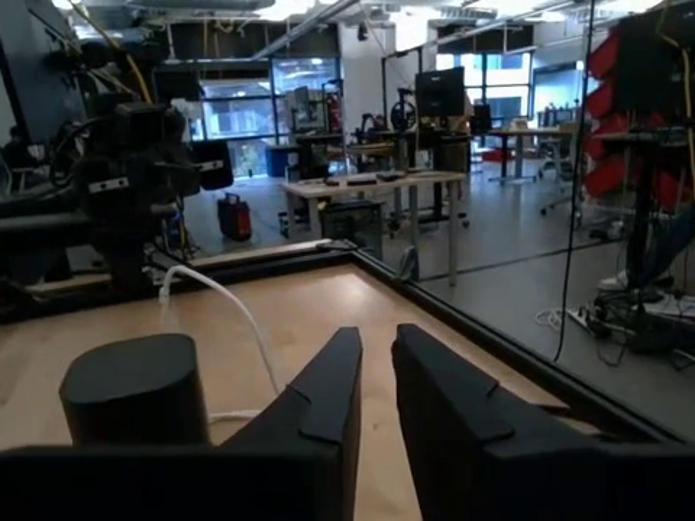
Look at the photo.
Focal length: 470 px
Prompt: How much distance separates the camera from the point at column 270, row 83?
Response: around 5.3 meters

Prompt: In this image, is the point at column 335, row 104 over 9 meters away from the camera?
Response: no

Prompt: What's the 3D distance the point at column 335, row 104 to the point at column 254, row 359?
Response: around 5.0 meters

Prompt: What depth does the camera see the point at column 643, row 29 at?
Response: around 2.0 meters

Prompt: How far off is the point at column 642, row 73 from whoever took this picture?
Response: around 2.0 meters

